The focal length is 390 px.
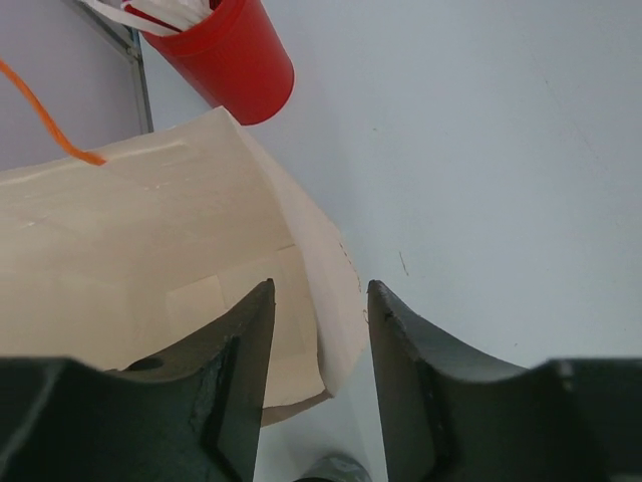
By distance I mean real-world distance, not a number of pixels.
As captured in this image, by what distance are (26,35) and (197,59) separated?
0.196 metres

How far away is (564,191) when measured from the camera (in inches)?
14.16

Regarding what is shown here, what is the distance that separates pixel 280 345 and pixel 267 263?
0.084 m

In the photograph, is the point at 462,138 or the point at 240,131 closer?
the point at 240,131

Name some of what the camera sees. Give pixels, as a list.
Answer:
- paper bag (130, 241)

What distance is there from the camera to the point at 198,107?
0.468 m

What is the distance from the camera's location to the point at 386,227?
0.392 m

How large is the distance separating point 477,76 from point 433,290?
0.728 ft

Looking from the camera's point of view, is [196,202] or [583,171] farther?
[583,171]

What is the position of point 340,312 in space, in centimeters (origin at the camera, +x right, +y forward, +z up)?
(1.0, 24.9, -4.3)

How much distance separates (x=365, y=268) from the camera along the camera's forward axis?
0.390m

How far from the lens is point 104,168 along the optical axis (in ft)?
0.557

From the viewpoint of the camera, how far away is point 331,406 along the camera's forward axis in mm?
376

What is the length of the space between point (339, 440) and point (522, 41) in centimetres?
43.2

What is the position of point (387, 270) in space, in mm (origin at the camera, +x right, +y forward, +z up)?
(62, 385, -26)

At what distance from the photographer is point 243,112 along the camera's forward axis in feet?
1.382

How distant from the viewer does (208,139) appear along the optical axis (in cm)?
15.7

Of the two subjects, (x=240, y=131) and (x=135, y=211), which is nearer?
(x=240, y=131)
